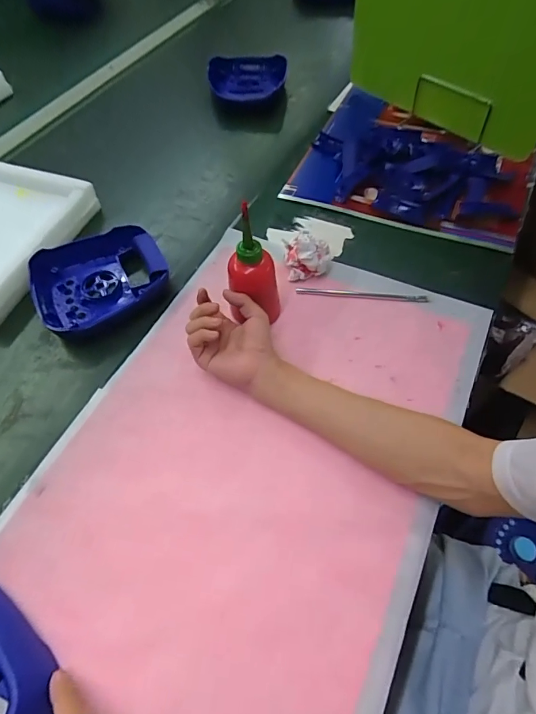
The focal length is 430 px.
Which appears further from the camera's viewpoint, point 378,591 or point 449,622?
point 449,622

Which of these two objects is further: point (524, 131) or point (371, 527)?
point (524, 131)

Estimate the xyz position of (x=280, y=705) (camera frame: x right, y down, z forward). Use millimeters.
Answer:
(11, 295, 363)

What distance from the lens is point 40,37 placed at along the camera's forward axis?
4.403ft

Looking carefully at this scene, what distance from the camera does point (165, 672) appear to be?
373 millimetres

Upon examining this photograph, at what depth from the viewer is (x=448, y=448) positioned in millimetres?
399

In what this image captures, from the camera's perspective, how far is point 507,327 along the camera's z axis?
104.5 cm

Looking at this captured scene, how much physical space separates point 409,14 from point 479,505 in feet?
1.737

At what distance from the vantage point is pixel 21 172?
723 millimetres

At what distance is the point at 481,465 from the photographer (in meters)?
0.381

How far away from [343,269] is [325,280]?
0.042m

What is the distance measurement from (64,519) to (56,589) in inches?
2.54

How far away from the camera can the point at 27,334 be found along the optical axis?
596 mm

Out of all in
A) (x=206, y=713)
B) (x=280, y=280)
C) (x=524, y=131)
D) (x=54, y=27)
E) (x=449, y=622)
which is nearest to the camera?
(x=206, y=713)

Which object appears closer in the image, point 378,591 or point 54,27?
point 378,591

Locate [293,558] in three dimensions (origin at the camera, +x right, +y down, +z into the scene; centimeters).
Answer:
(2.5, 20.4, 43.3)

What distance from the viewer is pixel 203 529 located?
1.471ft

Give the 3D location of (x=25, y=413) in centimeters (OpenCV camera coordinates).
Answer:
(-29.9, 6.9, 52.5)

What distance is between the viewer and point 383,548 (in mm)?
427

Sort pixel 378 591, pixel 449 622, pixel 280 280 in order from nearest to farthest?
pixel 378 591 < pixel 449 622 < pixel 280 280

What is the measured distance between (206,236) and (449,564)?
1.946ft

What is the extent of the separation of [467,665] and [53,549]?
17.11 inches

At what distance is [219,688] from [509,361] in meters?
0.939
